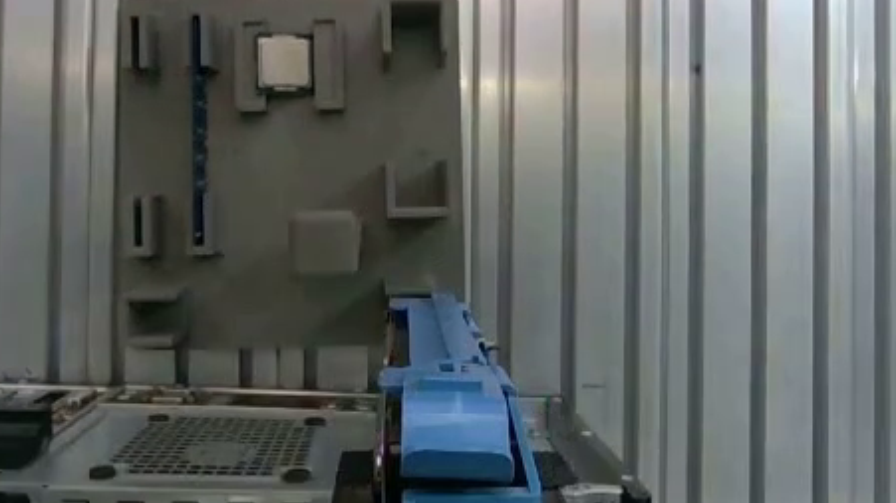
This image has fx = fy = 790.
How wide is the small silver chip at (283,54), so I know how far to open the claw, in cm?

Looks like 3 centimetres.

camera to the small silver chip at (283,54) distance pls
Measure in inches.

Around 19 inches.

